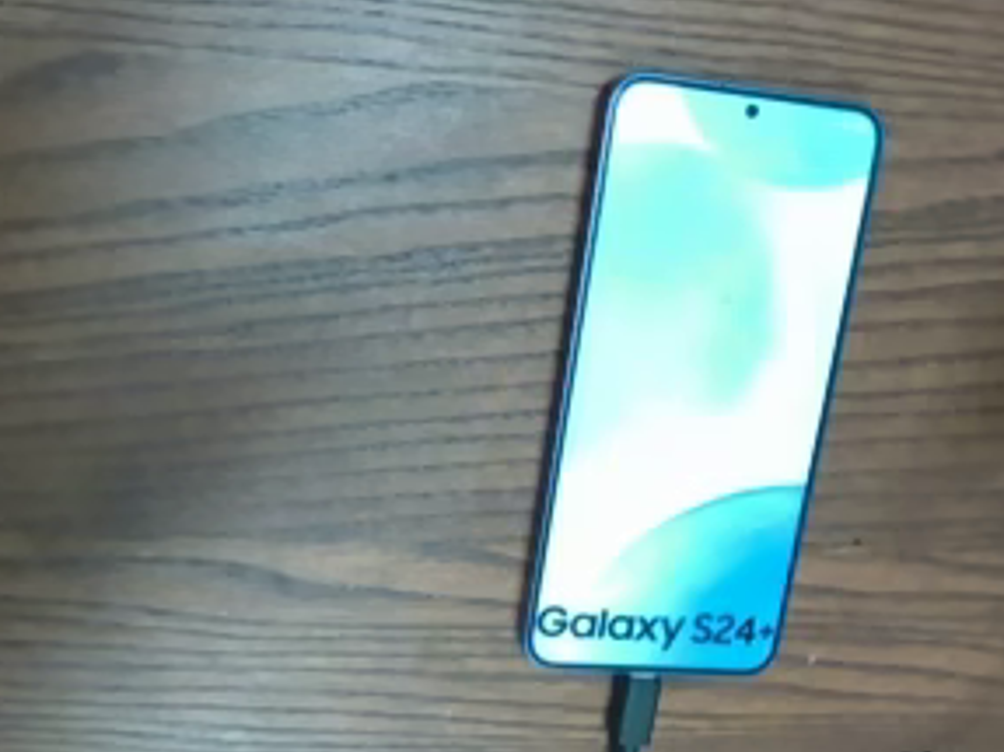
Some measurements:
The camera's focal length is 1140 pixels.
Can u tell how long the phone is
Answer:
I'd say 157 mm.
How far does the camera sit from the phone?
Answer:
Close to 289 mm.
